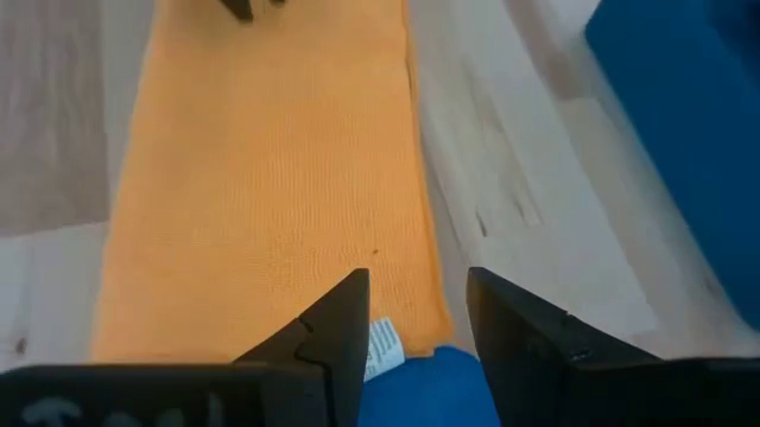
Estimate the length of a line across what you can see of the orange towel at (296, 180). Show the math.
True size ≈ 14.3 cm
Opposite edges: (121, 180), (423, 180)
Size in the image = 423 - 121 = 302 px
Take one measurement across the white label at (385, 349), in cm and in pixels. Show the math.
True size ≈ 2.1 cm
Opposite edges: (383, 371), (389, 319)
Size in the image = √((389 - 383)² + (371 - 319)²) = 52 px
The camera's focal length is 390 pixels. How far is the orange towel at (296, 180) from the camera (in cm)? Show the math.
Depth = focal length × true size / size in the image = 390 × 14.3 / 302 = 18.5 cm
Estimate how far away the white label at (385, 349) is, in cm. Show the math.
Depth = focal length × true size / size in the image = 390 × 2.1 / 52 = 15.8 cm
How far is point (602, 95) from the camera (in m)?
0.250
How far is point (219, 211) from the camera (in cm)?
17.6
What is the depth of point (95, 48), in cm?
20.0
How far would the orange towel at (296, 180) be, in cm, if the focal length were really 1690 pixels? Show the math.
Depth = focal length × true size / size in the image = 1690 × 14.3 / 302 = 80.0 cm
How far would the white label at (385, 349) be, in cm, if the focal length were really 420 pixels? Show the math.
Depth = focal length × true size / size in the image = 420 × 2.1 / 52 = 17.0 cm
